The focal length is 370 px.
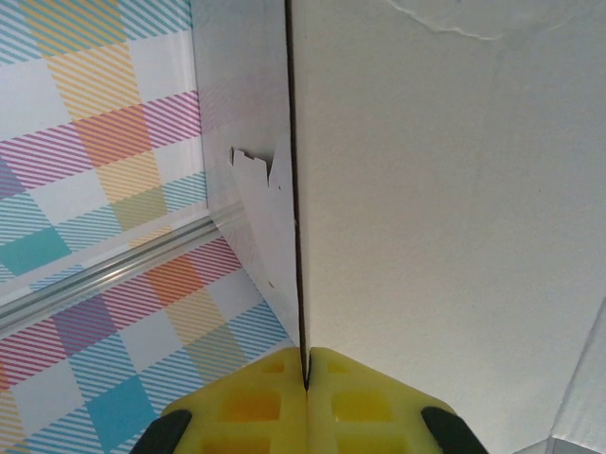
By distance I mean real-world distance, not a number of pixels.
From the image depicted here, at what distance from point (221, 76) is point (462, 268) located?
1.270ft

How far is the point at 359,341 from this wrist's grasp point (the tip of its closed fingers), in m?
0.042

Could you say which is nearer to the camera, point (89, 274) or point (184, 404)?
point (184, 404)

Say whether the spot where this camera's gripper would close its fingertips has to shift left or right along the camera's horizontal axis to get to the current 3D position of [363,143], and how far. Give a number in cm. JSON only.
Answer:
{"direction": "right", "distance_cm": 1.8}

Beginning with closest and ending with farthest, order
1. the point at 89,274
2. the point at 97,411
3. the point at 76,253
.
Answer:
the point at 97,411
the point at 76,253
the point at 89,274

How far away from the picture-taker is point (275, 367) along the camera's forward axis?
3.14 inches

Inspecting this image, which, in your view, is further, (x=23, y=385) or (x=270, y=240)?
(x=23, y=385)

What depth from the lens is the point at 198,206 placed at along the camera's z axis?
29.57 inches

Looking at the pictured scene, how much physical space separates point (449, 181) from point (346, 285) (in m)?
0.050

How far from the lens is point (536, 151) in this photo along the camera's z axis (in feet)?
0.439

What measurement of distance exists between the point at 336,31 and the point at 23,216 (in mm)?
585

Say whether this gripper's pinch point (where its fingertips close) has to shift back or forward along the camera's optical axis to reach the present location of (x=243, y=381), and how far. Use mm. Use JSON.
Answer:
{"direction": "back", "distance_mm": 19}

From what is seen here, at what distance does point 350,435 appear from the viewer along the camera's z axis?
59mm

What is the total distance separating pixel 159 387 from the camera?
640mm

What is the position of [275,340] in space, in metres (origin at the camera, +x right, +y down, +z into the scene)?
(-0.045, 0.216, 0.712)

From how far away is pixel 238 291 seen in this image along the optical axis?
0.753m

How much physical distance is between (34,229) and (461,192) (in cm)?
62.4

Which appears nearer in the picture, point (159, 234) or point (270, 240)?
point (270, 240)

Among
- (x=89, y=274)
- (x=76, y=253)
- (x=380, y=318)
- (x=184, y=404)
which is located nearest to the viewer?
(x=184, y=404)

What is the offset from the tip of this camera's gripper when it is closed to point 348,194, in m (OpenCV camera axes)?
(0.014, -0.046, 0.023)

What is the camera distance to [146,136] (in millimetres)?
543

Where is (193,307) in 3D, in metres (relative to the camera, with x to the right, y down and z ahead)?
(-0.204, 0.155, 0.722)

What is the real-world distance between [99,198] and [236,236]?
22.9cm

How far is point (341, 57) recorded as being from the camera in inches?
4.14

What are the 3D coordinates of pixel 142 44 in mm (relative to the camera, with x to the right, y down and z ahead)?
(-184, -217, 436)

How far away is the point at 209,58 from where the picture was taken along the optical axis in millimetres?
441

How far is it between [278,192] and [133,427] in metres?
0.491
